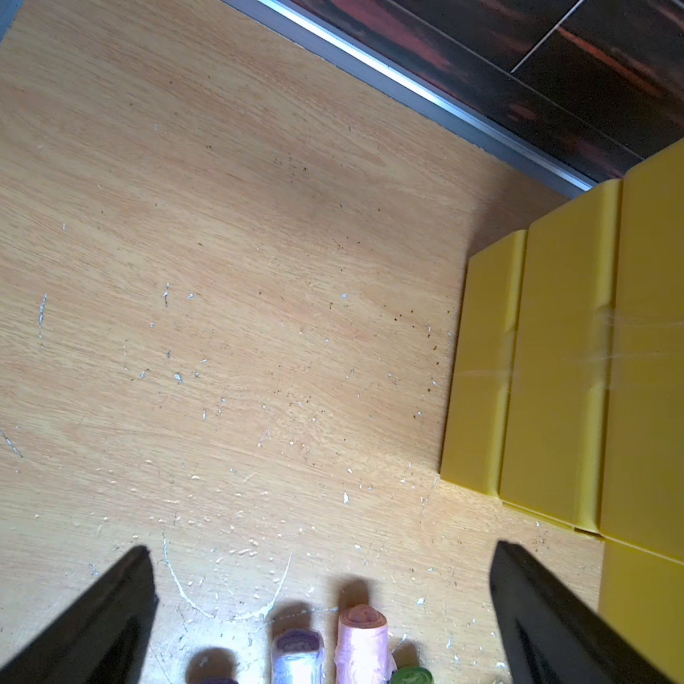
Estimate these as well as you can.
Does the pink roll at (363, 659) lie closer than 0.12 m to the tips of the claw?
No
